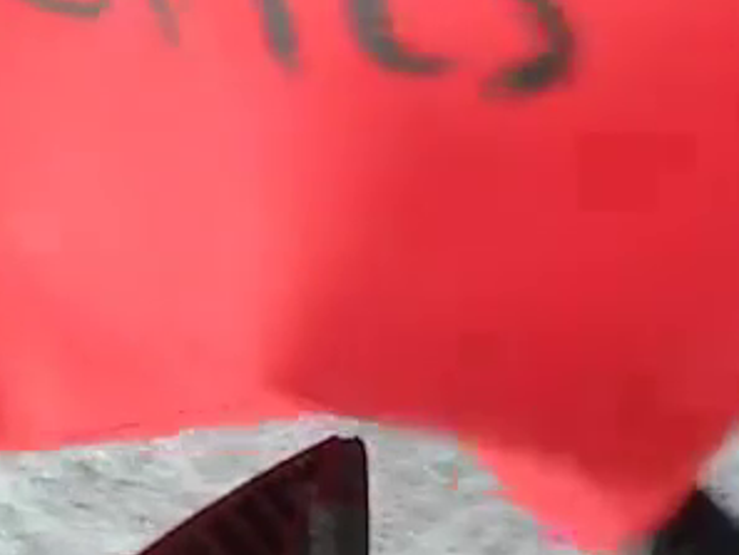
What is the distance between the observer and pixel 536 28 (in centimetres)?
10.2

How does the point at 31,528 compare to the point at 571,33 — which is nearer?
the point at 571,33

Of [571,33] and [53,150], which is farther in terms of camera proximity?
[53,150]

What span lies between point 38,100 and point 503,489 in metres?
0.080

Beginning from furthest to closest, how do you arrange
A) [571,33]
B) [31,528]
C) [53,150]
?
[31,528] > [53,150] > [571,33]

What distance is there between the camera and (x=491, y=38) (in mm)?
104

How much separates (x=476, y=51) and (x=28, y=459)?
9.9 cm

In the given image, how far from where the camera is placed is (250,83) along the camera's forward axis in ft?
0.367

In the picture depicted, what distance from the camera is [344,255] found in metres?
0.125

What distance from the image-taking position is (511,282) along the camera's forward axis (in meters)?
0.124

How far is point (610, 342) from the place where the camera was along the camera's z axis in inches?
5.02

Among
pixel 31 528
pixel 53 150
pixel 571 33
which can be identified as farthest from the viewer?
pixel 31 528

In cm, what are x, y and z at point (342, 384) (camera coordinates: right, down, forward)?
(-0.3, 1.3, 14.0)

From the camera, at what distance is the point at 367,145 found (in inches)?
4.49

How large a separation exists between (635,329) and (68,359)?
7.2cm

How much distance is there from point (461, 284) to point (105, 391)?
0.052 metres

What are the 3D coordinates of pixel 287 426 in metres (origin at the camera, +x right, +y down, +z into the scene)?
(-0.011, 0.020, 0.152)

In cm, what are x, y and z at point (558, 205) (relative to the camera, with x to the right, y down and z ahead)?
(2.0, -0.8, 11.6)

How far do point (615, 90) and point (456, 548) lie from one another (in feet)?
0.289

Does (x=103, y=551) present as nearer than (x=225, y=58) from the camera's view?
No

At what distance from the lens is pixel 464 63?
4.16 inches

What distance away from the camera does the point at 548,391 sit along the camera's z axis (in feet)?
0.441

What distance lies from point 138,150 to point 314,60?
0.93 inches
